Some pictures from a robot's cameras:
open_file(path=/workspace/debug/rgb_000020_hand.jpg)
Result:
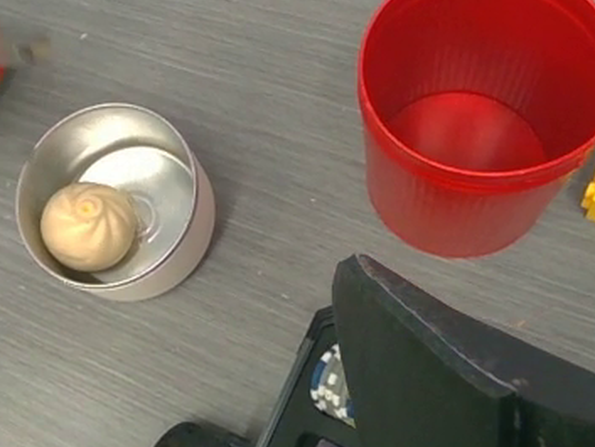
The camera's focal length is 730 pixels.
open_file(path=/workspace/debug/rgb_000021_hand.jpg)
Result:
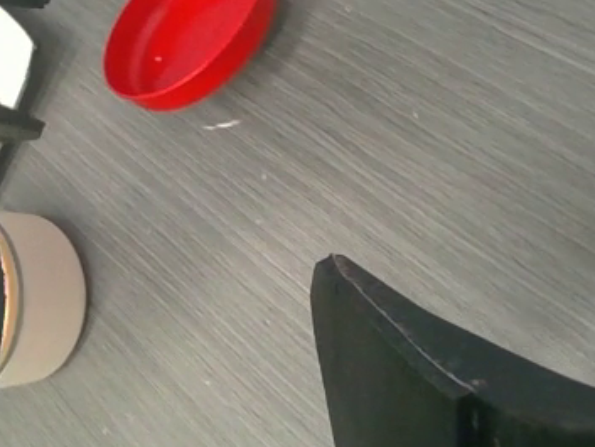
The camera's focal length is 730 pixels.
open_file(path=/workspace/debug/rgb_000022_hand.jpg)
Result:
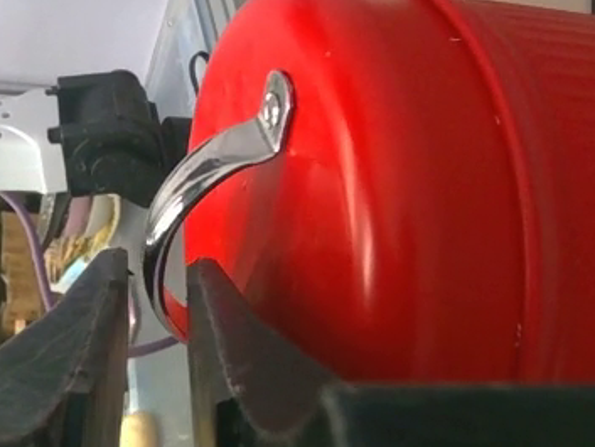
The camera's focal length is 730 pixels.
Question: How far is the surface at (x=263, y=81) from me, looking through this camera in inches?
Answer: 5 inches

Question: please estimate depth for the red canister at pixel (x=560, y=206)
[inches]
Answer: 4 inches

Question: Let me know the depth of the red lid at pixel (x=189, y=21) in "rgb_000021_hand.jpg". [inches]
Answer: 17 inches

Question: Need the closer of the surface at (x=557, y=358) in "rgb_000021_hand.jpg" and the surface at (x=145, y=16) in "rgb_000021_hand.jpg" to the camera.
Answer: the surface at (x=557, y=358) in "rgb_000021_hand.jpg"

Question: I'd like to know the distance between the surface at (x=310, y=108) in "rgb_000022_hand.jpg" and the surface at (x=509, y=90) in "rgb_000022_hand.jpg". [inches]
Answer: 1 inch

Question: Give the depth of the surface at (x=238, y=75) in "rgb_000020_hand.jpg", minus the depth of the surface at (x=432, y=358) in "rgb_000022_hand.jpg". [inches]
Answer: 16 inches

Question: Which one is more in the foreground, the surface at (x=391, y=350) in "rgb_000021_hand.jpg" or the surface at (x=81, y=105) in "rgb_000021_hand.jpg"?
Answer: the surface at (x=391, y=350) in "rgb_000021_hand.jpg"

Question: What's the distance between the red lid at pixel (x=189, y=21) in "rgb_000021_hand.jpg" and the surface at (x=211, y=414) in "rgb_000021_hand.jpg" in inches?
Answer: 9 inches

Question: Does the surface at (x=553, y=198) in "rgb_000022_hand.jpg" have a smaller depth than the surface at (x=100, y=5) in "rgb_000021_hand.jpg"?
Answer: yep

